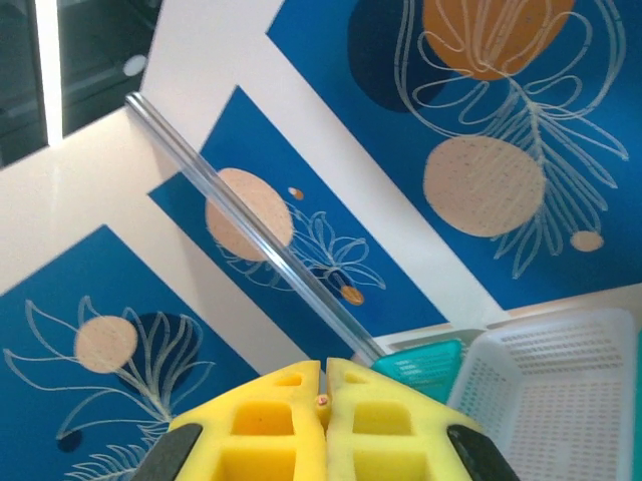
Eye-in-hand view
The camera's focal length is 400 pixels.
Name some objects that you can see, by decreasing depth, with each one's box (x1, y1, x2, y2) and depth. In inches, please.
silver metal pole: [126, 93, 384, 365]; 35.6 in
teal plastic basket: [371, 340, 462, 404]; 33.2 in
white plastic basket: [448, 309, 637, 481]; 24.9 in

